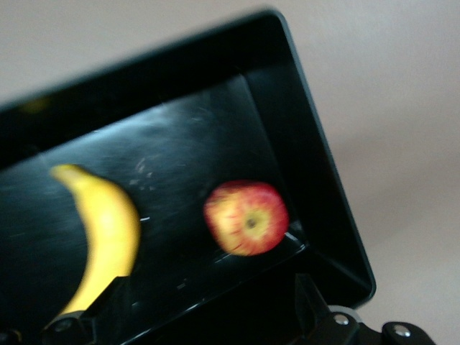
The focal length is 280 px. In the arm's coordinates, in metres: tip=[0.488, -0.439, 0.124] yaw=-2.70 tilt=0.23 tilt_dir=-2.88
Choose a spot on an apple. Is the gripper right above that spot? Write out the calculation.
Apple: pixel (246, 218)
Going straight down, the gripper lands at: (194, 219)
Gap right in the picture ≈ 0.039 m
Gap up in the picture ≈ 0.017 m
Picture right, in the arm's axes = (cos(yaw), sin(yaw)) = (cos(-2.70), sin(-2.70)) = (-0.904, -0.427)
Picture up, in the arm's axes = (-sin(yaw), cos(yaw)) = (0.427, -0.904)
Move = gap right * picture right + gap up * picture up = 0.039 * (-0.904, -0.427) + 0.017 * (0.427, -0.904) = (-0.028, -0.032) m
Target = tip + move = (0.488, -0.439) + (-0.028, -0.032) = (0.460, -0.471) m
Distance to move = sqrt((-0.028)^2 + (-0.032)^2) = 0.043 m
Lined up (within 0.02 m)? 0.043 >= 0.02, so no
